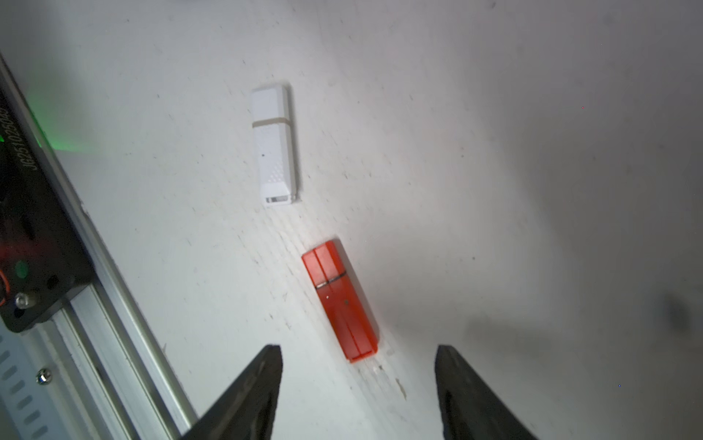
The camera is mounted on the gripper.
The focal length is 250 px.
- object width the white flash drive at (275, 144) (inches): 0.7
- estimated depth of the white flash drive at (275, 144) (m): 0.118
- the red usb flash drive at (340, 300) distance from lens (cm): 11.7
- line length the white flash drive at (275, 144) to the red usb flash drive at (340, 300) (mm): 76
